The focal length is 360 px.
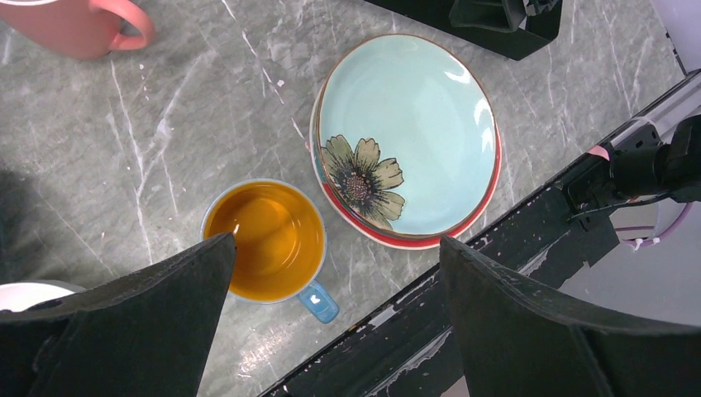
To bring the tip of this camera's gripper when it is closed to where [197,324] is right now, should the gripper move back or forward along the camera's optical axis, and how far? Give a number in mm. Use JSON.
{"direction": "back", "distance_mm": 35}

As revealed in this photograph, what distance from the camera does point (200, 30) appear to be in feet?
1.137

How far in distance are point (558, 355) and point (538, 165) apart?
454mm

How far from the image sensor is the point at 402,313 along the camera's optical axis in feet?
1.281

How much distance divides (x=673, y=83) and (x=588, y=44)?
7.08 inches

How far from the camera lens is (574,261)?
46.2 centimetres

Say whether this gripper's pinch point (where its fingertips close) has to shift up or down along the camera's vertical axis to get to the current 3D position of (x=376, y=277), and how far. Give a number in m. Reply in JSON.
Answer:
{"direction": "down", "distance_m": 0.065}

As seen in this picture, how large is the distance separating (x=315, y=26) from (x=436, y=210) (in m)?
0.235

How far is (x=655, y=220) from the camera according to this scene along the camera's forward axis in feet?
1.686

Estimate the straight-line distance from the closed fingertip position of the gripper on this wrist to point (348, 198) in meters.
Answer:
0.177

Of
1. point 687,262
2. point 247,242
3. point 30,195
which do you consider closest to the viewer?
point 247,242

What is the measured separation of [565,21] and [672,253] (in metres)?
0.373

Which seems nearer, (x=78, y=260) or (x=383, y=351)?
(x=78, y=260)

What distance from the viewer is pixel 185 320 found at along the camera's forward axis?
0.105m

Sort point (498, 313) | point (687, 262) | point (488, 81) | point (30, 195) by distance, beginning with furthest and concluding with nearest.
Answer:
point (687, 262) → point (488, 81) → point (30, 195) → point (498, 313)

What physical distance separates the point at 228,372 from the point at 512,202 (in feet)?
1.224

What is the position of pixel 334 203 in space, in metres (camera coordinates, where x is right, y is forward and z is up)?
(-0.014, 0.331, -0.002)

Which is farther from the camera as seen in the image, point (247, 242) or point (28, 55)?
point (28, 55)

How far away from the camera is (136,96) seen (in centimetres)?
32.6

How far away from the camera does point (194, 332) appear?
11.2cm

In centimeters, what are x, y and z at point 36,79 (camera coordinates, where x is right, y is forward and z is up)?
(-26.9, 30.3, 10.4)

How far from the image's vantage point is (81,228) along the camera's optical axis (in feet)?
1.003

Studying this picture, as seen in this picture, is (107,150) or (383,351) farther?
(383,351)

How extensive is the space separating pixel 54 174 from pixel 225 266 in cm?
26.6

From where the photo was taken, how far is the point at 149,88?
0.329m

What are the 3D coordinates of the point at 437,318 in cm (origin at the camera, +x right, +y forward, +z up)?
(9.9, 40.0, -13.2)

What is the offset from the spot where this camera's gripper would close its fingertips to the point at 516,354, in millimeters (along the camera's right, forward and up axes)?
(44, -69, -17)
